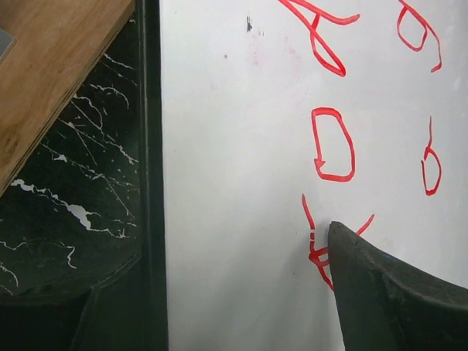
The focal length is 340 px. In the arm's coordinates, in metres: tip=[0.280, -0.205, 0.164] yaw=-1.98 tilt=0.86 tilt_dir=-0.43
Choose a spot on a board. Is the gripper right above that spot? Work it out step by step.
Board: pixel (62, 30)
Going straight down, the gripper lands at: (252, 228)
Error right in the picture ~ -0.162 m
Error up in the picture ~ 0.150 m
Picture right, in the arm's axes = (cos(yaw), sin(yaw)) = (cos(-1.98), sin(-1.98)) = (-0.398, -0.917)
Picture up, in the arm's axes = (-sin(yaw), cos(yaw)) = (0.917, -0.398)
Move = error right * picture right + error up * picture up = -0.162 * (-0.398, -0.917) + 0.150 * (0.917, -0.398) = (0.202, 0.089) m
Goal = tip + move = (0.280, -0.205) + (0.202, 0.089) = (0.482, -0.116) m
Length of the move = sqrt(0.202**2 + 0.089**2) = 0.221 m
Lined up (within 0.02 m)? 0.221 >= 0.02, so no
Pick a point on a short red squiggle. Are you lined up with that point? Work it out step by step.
Short red squiggle: pixel (337, 69)
Going straight down, the gripper lands at: (252, 228)
Error right in the picture ~ 0.039 m
Error up in the picture ~ 0.073 m
Picture right, in the arm's axes = (cos(yaw), sin(yaw)) = (cos(-1.98), sin(-1.98)) = (-0.398, -0.917)
Picture up, in the arm's axes = (-sin(yaw), cos(yaw)) = (0.917, -0.398)
Move = error right * picture right + error up * picture up = 0.039 * (-0.398, -0.917) + 0.073 * (0.917, -0.398) = (0.051, -0.065) m
Goal = tip + move = (0.280, -0.205) + (0.051, -0.065) = (0.331, -0.270) m
Length of the move = sqrt(0.051**2 + (-0.065)**2) = 0.083 m
Lined up (within 0.02 m)? 0.083 >= 0.02, so no
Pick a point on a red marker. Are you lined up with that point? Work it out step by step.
Red marker: pixel (319, 111)
Going straight down, the gripper lands at: (252, 228)
Error right in the picture ~ 0.030 m
Error up in the picture ~ 0.052 m
Picture right, in the arm's axes = (cos(yaw), sin(yaw)) = (cos(-1.98), sin(-1.98)) = (-0.398, -0.917)
Picture up, in the arm's axes = (-sin(yaw), cos(yaw)) = (0.917, -0.398)
Move = error right * picture right + error up * picture up = 0.030 * (-0.398, -0.917) + 0.052 * (0.917, -0.398) = (0.036, -0.048) m
Goal = tip + move = (0.280, -0.205) + (0.036, -0.048) = (0.316, -0.253) m
Length of the move = sqrt(0.036**2 + (-0.048)**2) = 0.060 m
Lined up (within 0.02 m)? 0.060 >= 0.02, so no
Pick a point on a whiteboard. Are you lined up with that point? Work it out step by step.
Whiteboard: pixel (330, 133)
Going straight down, the gripper lands at: (252, 228)
Error right in the picture ~ 0.036 m
Error up in the picture ~ 0.043 m
Picture right, in the arm's axes = (cos(yaw), sin(yaw)) = (cos(-1.98), sin(-1.98)) = (-0.398, -0.917)
Picture up, in the arm's axes = (-sin(yaw), cos(yaw)) = (0.917, -0.398)
Move = error right * picture right + error up * picture up = 0.036 * (-0.398, -0.917) + 0.043 * (0.917, -0.398) = (0.025, -0.050) m
Goal = tip + move = (0.280, -0.205) + (0.025, -0.050) = (0.305, -0.255) m
Length of the move = sqrt(0.025**2 + (-0.050)**2) = 0.056 m
Lined up (within 0.02 m)? 0.056 >= 0.02, so no
